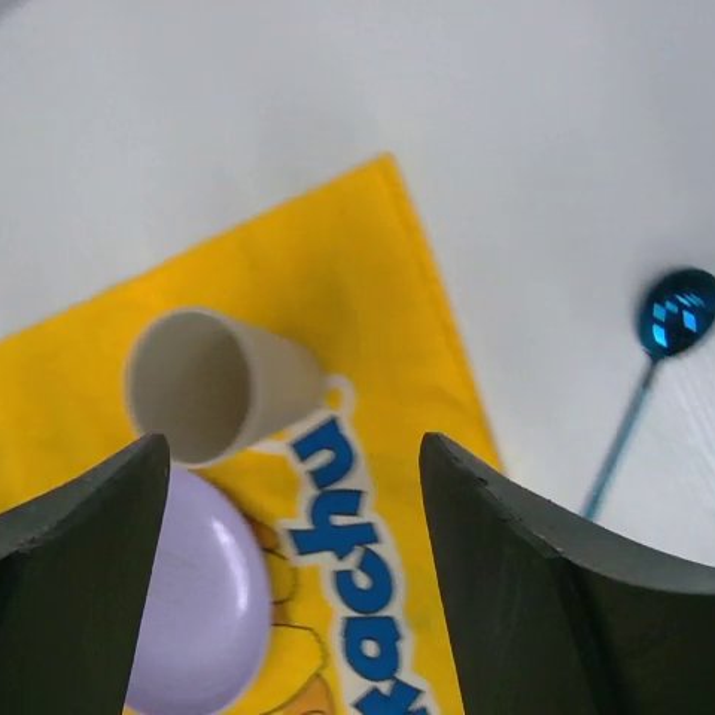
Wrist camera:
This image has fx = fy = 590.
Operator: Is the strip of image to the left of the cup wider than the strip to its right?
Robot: no
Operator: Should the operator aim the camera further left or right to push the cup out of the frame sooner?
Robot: right
